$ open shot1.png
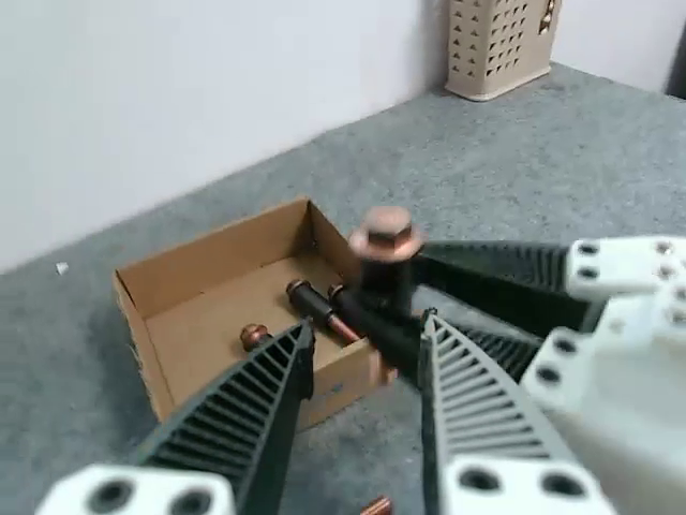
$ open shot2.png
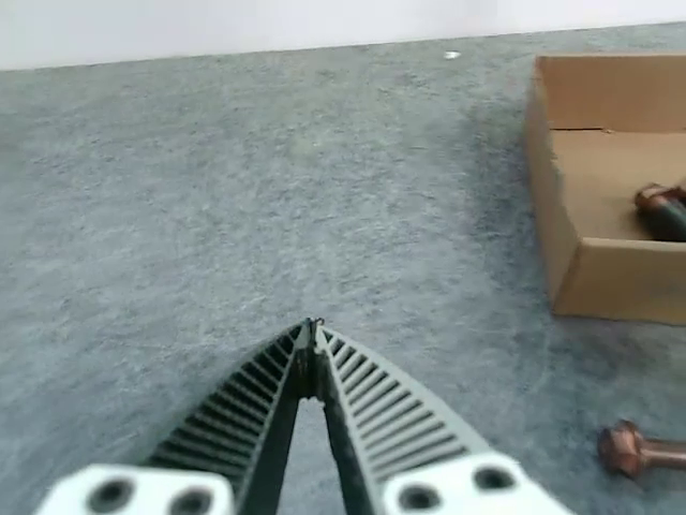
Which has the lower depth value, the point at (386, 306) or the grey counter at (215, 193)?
The point at (386, 306)

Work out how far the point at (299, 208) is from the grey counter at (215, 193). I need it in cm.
5.9 cm

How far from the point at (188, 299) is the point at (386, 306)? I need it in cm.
10.5 cm

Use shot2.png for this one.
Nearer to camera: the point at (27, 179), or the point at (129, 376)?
The point at (129, 376)

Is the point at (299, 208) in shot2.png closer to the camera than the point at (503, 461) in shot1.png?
Nope

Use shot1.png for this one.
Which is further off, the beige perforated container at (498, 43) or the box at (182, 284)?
The beige perforated container

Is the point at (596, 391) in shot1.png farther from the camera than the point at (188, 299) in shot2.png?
Nope

